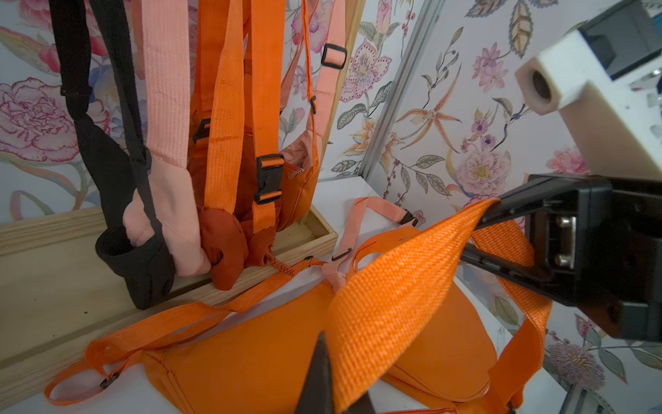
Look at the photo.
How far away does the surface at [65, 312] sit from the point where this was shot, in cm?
36.0 centimetres
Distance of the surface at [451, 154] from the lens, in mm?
654 millimetres
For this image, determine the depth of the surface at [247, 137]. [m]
0.317 metres
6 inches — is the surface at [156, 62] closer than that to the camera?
No
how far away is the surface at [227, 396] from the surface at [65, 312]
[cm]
26.0 centimetres
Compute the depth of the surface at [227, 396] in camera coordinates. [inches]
12.8 inches
